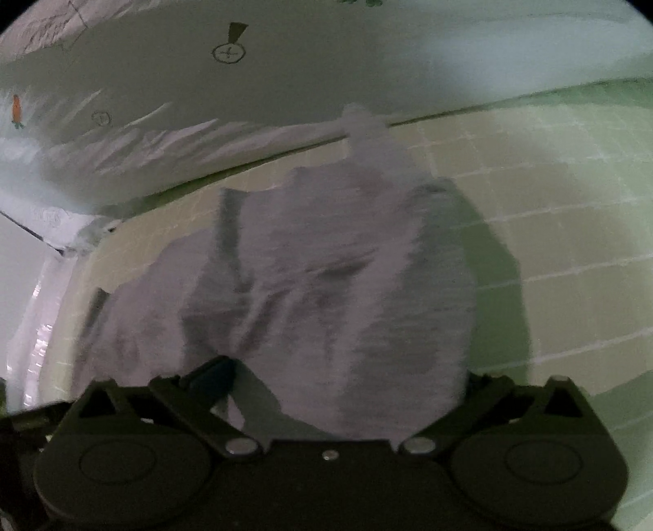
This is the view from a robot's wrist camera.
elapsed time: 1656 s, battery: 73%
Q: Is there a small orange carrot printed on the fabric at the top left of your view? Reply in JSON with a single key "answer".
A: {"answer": "yes"}
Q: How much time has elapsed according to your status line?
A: 1656 s
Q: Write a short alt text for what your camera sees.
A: A crumpled piece of cloth lies on a checked surface in front of a black gripper.
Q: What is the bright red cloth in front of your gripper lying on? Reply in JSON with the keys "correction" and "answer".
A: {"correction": "The cloth in front of the gripper is grey, not bright red.", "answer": "It is lying on a pale green and cream fabric with a grid of light lines."}
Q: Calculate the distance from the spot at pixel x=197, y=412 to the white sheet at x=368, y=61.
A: 0.275 meters
